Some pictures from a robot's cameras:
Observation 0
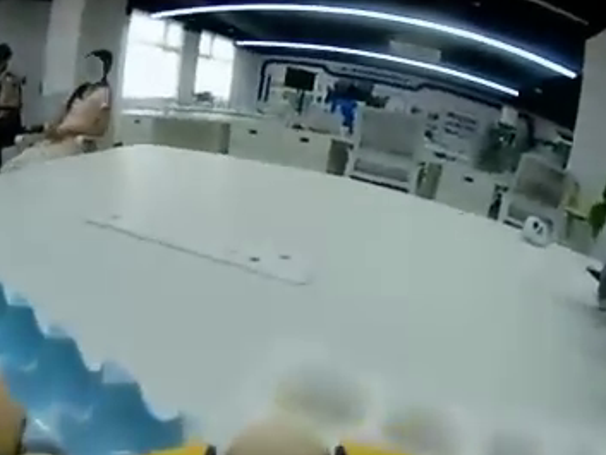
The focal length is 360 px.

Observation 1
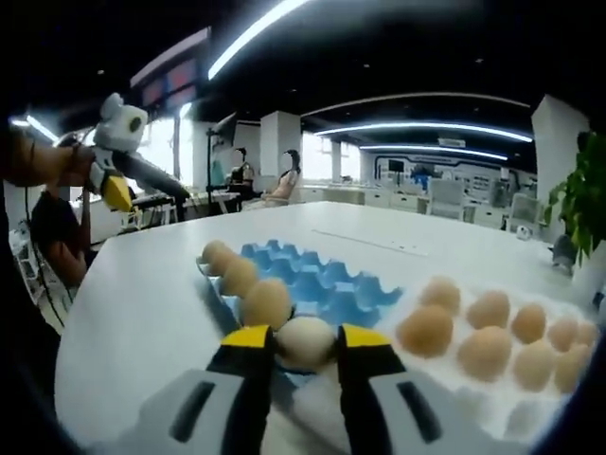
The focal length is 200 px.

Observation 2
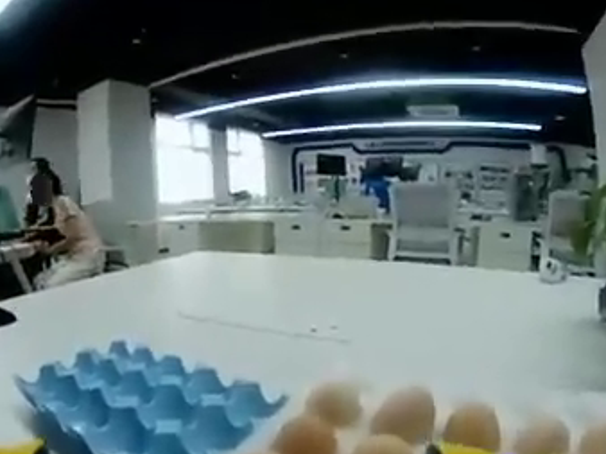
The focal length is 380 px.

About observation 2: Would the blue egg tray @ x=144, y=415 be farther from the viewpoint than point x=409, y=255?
No
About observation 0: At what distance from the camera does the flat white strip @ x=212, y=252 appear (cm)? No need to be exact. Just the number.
35
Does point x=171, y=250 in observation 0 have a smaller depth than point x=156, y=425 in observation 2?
No
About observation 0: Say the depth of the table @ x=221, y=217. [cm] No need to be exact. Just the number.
46
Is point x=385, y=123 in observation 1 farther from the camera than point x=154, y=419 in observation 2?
Yes
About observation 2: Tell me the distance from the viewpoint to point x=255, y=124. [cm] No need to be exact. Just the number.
606
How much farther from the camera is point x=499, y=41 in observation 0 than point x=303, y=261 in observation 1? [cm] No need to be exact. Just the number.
341
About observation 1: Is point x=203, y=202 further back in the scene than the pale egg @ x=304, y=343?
Yes
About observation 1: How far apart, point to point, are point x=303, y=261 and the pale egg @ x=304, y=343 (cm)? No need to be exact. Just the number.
16
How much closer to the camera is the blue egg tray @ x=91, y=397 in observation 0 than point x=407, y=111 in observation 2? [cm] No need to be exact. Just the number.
571
